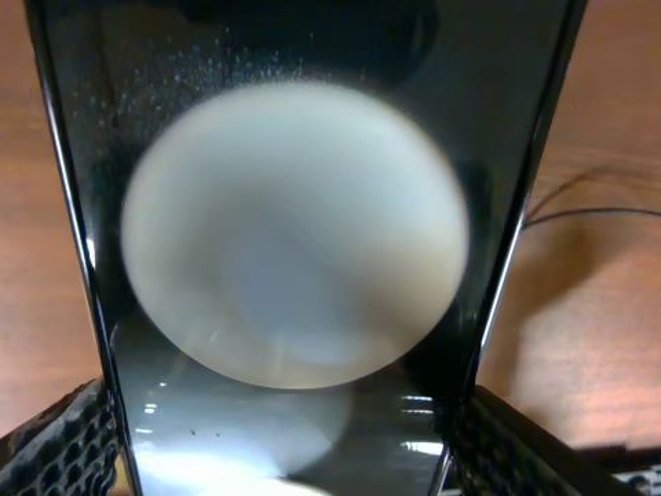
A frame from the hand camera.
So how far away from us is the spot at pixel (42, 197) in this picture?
0.288 m
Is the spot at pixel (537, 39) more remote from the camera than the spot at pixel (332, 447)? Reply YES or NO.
NO
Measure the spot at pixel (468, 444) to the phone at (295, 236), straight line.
0.058 m
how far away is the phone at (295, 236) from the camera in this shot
0.073 m
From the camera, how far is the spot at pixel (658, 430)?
0.577 m
